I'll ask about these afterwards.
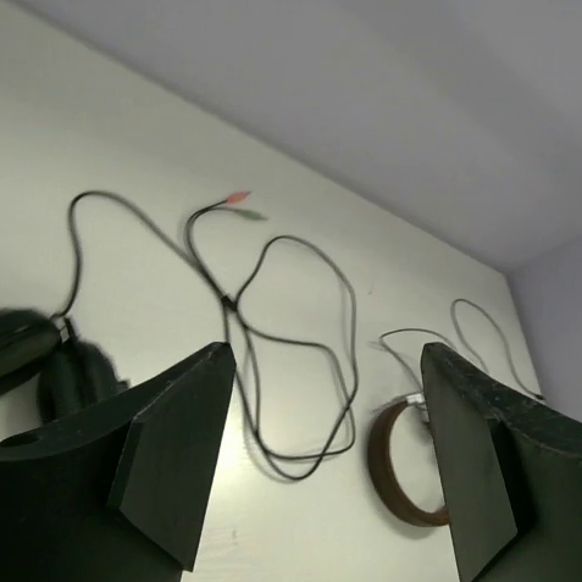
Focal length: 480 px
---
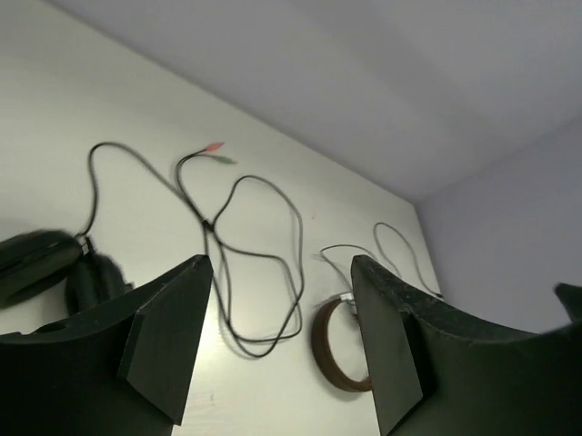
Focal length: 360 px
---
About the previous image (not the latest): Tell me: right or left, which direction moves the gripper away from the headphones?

Right.

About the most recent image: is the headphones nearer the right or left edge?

Left.

